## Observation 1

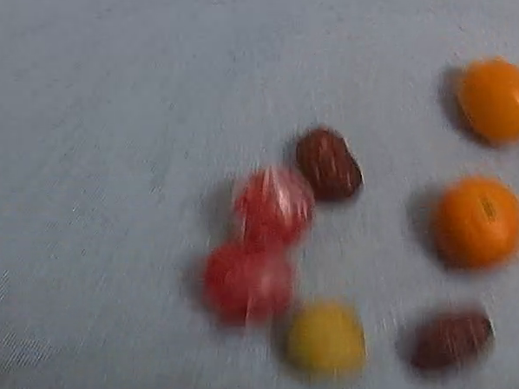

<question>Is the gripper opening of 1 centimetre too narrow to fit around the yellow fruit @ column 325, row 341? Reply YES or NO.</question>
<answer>YES.</answer>
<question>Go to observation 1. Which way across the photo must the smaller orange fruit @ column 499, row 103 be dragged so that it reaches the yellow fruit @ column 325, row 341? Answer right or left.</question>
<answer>left</answer>
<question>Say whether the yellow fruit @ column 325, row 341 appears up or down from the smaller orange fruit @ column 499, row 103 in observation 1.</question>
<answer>down</answer>
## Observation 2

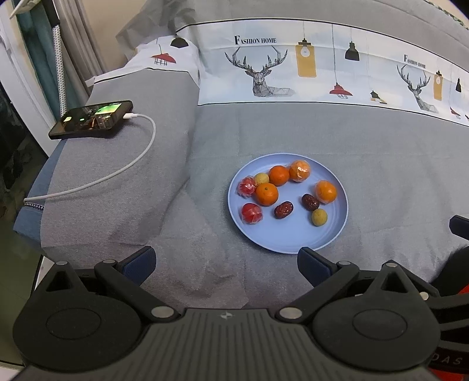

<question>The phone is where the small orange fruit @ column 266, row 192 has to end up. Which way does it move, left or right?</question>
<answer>left</answer>
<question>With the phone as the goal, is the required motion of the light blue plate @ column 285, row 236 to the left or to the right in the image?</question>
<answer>left</answer>
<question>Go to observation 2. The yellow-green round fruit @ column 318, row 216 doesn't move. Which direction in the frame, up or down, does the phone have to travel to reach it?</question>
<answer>down</answer>
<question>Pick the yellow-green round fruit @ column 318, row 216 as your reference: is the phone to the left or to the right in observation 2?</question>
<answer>left</answer>
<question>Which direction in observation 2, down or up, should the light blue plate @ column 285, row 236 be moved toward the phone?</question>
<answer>up</answer>
